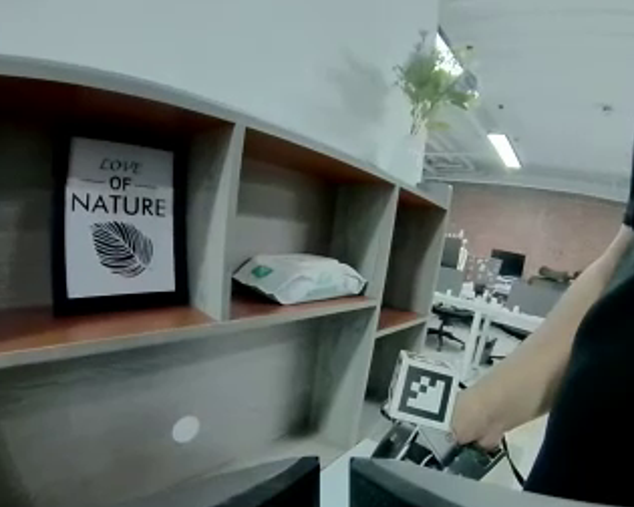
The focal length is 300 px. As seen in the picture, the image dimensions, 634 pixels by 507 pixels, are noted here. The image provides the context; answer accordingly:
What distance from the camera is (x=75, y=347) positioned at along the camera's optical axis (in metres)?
0.215

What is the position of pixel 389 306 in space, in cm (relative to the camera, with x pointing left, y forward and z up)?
(-19.4, 78.7, -14.0)

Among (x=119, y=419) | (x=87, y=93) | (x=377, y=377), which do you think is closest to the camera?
(x=87, y=93)

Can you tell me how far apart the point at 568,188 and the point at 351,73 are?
483.0 centimetres

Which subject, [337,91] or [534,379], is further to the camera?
[337,91]

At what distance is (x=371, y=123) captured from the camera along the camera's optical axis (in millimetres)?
662

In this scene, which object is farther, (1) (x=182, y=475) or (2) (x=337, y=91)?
(2) (x=337, y=91)

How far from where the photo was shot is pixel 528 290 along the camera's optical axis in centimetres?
224.6

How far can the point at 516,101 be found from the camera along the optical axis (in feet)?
9.204

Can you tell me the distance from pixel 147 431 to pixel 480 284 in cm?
292.4

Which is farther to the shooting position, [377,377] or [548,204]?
[548,204]

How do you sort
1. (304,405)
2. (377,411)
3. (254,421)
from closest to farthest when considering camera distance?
(254,421) < (304,405) < (377,411)

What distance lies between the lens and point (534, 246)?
4.005m

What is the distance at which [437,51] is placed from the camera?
553 mm

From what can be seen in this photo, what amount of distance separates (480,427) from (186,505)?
0.321 m

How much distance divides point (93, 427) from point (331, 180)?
552 millimetres

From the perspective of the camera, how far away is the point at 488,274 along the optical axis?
8.657 ft

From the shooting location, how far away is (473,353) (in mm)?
2950

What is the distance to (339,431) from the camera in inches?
23.22

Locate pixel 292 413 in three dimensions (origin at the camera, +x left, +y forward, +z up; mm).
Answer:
(57, 606, -349)

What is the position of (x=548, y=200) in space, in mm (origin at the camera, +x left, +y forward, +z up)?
(-3435, 3919, 930)

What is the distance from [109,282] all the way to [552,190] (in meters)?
5.252

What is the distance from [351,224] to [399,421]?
38.5 centimetres
